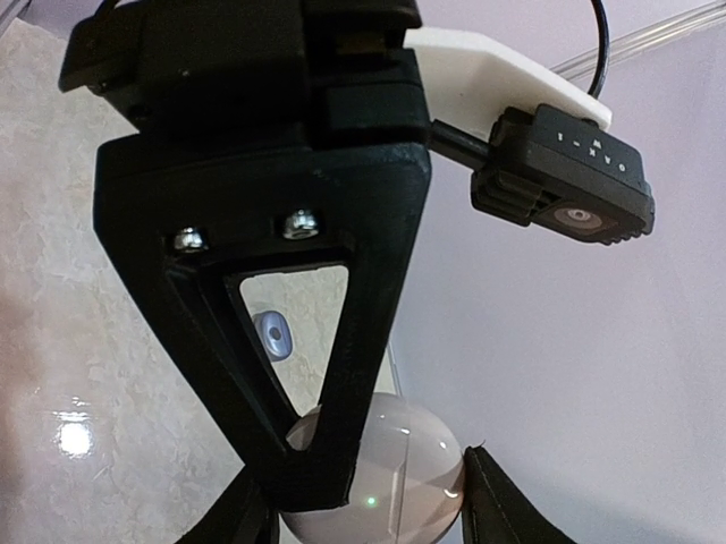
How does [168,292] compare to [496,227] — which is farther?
[496,227]

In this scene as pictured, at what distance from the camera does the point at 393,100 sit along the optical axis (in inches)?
2.48

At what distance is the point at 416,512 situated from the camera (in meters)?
0.080

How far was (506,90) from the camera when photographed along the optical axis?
89mm

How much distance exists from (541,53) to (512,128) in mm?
664

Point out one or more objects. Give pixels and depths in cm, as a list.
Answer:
- case (414, 476): 8.3 cm

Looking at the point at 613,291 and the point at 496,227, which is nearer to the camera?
the point at 613,291

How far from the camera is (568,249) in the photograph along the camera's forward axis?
0.578 meters

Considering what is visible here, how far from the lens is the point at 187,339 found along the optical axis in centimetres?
6.8

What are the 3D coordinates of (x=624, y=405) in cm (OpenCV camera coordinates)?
(39.8, 20.7, 47.7)

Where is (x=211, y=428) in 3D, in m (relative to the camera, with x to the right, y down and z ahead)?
(-0.159, 0.165, 0.358)

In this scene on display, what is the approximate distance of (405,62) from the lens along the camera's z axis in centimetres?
6.4

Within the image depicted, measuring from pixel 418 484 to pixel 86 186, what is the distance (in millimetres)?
412

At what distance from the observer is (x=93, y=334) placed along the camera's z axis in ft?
0.952

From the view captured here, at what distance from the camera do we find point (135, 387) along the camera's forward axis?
1.011 feet

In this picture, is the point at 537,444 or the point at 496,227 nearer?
the point at 537,444

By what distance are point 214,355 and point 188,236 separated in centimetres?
2.3

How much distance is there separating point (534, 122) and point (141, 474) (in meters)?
0.381
